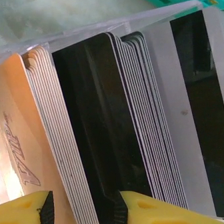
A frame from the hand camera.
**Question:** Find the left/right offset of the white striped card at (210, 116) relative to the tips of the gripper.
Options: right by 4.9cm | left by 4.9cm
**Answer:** right by 4.9cm

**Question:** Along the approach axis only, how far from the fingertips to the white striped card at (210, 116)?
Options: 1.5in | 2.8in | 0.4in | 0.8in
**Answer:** 0.8in

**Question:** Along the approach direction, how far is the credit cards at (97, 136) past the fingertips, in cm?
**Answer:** 1.5cm

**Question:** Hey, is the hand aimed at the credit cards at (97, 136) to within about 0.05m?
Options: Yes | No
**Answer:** Yes

